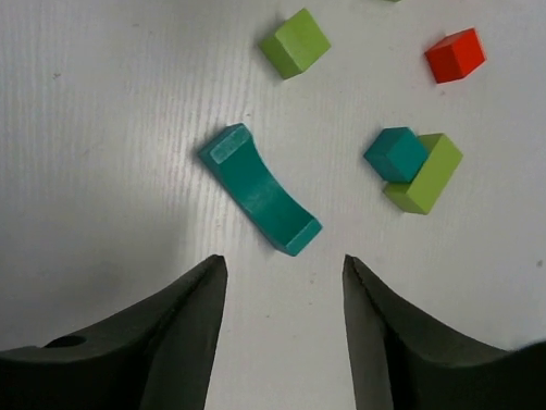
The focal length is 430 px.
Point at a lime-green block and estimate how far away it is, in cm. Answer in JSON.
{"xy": [416, 197], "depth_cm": 27.3}
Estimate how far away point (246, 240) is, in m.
0.250
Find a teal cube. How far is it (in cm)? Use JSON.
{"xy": [396, 156], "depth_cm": 26.2}
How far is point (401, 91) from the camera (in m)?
0.289
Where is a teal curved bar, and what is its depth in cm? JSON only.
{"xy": [230, 156], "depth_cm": 21.9}
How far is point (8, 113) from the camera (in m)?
0.190
